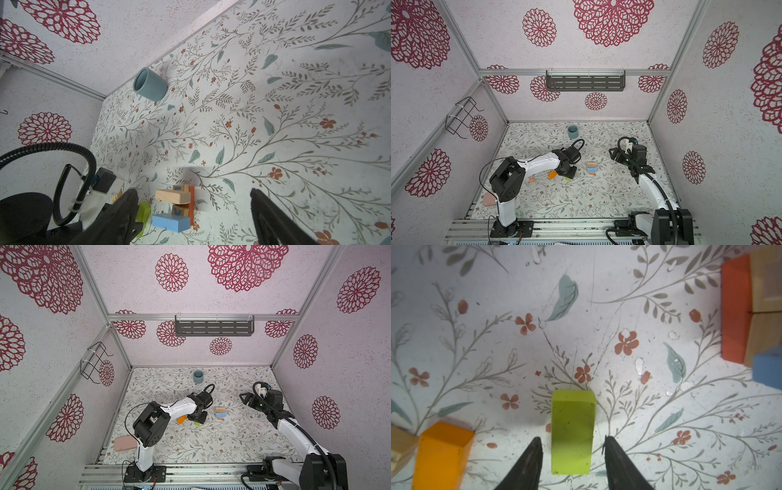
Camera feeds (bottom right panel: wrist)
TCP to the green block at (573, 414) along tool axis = 0.2 in
